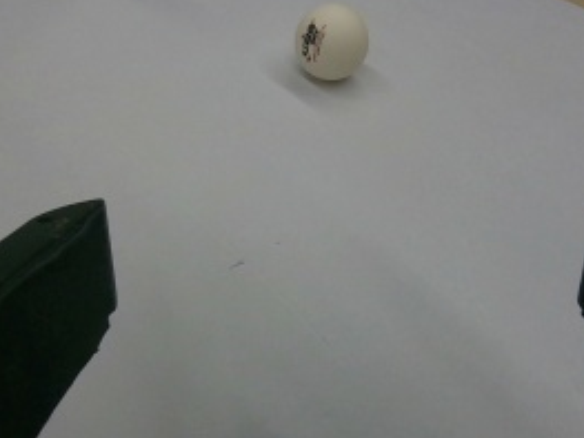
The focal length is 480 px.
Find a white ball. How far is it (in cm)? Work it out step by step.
Location: (331, 38)
Edge pixels: (331, 5), (331, 78)
Size in pixels = 78 - 5 = 73 px
Real size ≈ 3.7 cm
Distance from the camera = focal length * real size / size in pixels = 480 * 3.7 / 73 = 24.3 cm
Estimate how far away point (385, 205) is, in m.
0.21
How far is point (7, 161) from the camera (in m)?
0.20
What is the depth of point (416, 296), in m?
0.18
